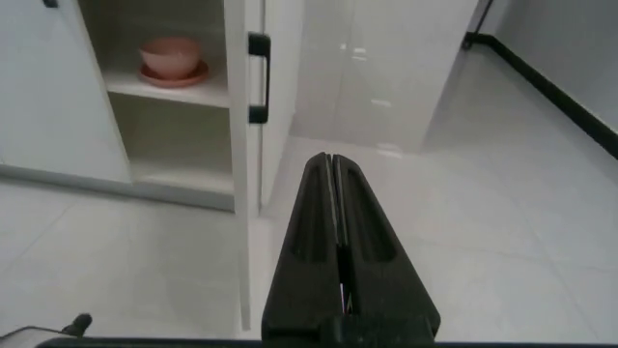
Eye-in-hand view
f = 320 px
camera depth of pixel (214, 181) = 947 millimeters.
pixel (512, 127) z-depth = 1616 millimeters.
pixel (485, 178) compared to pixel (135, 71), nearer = Pixel (135, 71).
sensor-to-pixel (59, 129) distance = 840 millimeters.
